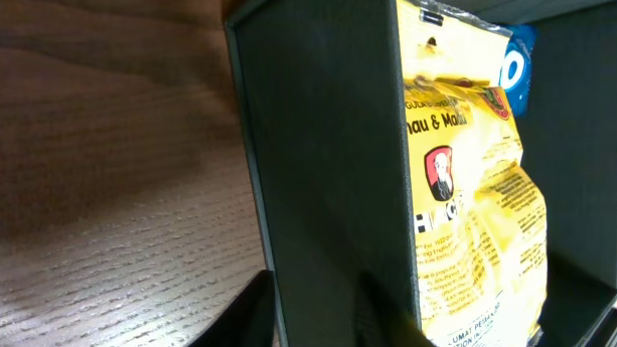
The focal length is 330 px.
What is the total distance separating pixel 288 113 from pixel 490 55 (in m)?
0.117

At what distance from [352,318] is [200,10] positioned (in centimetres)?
12.3

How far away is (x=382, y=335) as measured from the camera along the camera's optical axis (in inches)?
2.35

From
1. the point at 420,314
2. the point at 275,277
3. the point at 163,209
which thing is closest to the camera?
the point at 420,314

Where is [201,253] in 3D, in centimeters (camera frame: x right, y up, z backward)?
(-4.4, -3.3, -13.4)

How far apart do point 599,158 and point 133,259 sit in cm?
25.9

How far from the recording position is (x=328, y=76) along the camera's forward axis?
8.8 centimetres

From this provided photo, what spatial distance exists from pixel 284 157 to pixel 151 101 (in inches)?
2.06

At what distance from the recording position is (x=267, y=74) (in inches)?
4.54

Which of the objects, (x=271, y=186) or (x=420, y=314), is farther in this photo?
(x=271, y=186)

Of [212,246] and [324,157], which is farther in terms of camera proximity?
[212,246]

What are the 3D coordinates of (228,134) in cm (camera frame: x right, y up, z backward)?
(-3.3, 1.6, -13.6)

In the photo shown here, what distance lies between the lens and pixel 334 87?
0.087 m

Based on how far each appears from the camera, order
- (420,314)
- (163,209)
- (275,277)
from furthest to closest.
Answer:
(275,277) → (163,209) → (420,314)

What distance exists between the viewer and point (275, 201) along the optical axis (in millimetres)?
132

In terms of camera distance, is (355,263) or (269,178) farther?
(269,178)

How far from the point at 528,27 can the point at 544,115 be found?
5.8 centimetres

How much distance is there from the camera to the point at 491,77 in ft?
0.547

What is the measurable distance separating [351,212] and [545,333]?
0.549 ft

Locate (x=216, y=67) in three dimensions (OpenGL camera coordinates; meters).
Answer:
(-0.036, 0.042, -0.130)

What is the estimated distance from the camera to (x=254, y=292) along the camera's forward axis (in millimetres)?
78

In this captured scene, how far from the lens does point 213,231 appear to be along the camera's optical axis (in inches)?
5.38

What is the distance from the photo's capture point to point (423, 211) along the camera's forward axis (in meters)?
0.101
